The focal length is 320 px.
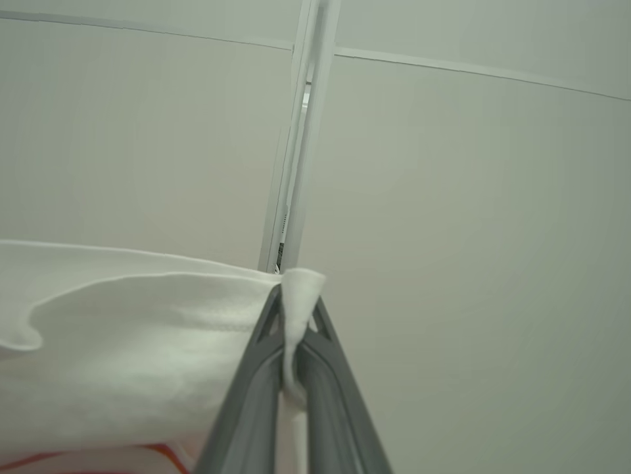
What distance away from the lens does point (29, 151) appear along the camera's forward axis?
649mm

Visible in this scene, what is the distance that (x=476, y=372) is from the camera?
0.627 metres

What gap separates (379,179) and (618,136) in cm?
46.9

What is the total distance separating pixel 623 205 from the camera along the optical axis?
653 mm

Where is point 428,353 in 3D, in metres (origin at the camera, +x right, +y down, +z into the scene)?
(0.218, 0.227, 0.632)

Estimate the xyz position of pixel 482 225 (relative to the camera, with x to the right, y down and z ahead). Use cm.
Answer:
(32.0, -2.1, 65.5)

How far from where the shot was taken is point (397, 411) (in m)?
0.620

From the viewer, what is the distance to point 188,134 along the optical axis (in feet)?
2.162

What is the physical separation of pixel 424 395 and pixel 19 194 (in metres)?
0.937

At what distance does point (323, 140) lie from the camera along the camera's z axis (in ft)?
2.198

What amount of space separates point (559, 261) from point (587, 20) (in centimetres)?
47.6

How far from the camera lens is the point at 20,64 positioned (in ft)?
2.169

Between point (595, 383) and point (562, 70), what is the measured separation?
23.92 inches

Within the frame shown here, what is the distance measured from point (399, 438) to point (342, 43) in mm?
788

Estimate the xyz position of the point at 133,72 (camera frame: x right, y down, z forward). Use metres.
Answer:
(-0.379, -0.342, 0.664)

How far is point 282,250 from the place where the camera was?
25.74 inches

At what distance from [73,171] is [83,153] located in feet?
0.144

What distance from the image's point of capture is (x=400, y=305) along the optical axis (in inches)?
25.28
